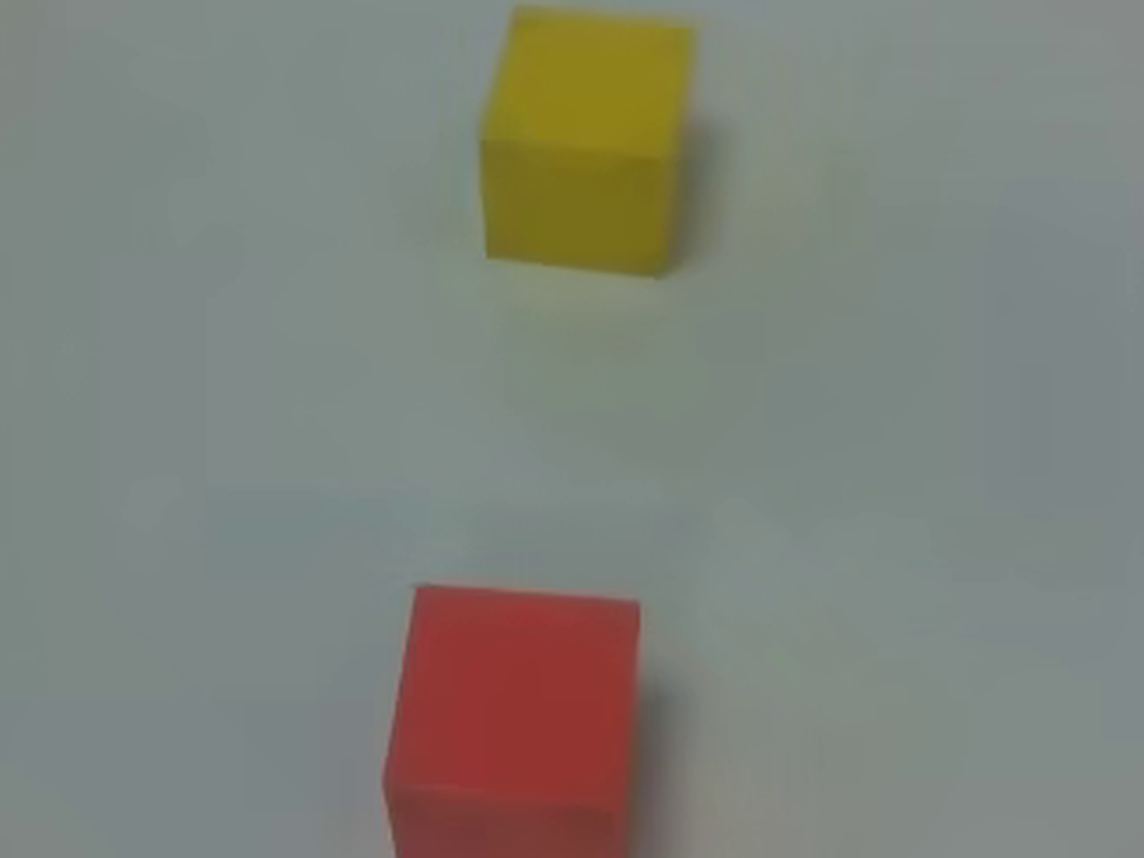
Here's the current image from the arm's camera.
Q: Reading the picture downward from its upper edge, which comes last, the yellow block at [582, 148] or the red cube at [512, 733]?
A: the red cube
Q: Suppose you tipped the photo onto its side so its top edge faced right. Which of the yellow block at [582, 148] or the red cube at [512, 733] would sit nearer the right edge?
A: the yellow block
